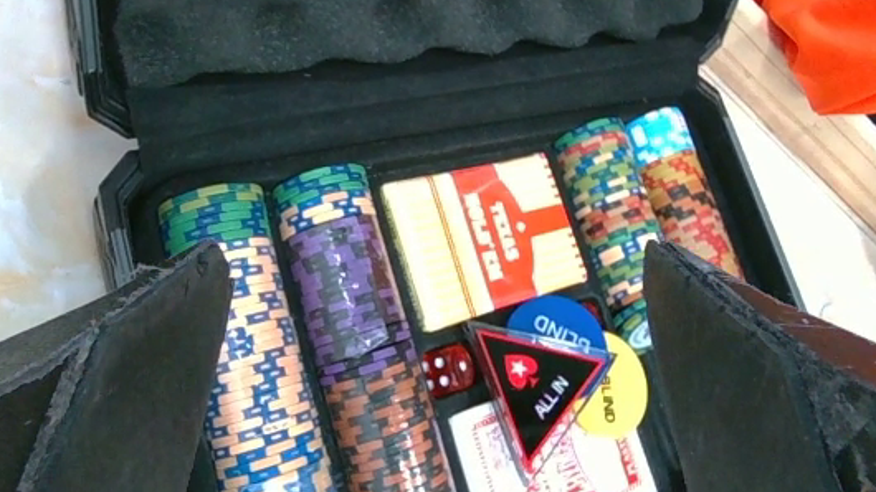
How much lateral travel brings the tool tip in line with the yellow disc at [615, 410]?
8.1 centimetres right
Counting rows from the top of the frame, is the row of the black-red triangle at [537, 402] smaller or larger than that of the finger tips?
larger
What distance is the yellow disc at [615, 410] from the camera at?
32.0 centimetres
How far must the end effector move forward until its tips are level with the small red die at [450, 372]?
4.5 centimetres
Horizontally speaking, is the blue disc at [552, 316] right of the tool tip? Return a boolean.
true
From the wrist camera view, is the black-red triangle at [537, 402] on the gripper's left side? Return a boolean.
false
